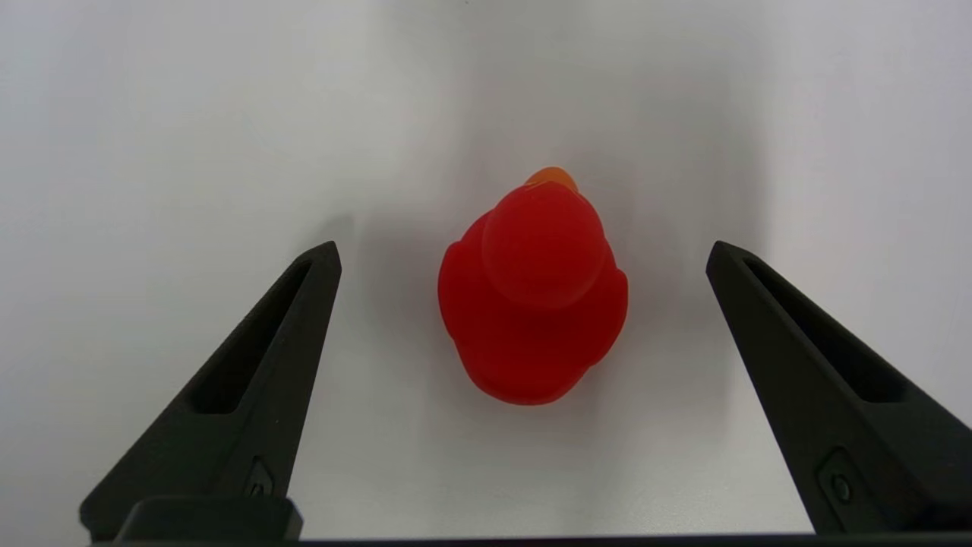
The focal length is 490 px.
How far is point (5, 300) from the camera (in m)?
0.144
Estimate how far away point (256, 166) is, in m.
0.149
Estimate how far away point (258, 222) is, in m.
0.147
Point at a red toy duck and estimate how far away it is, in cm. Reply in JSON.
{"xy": [531, 278], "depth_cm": 10.1}
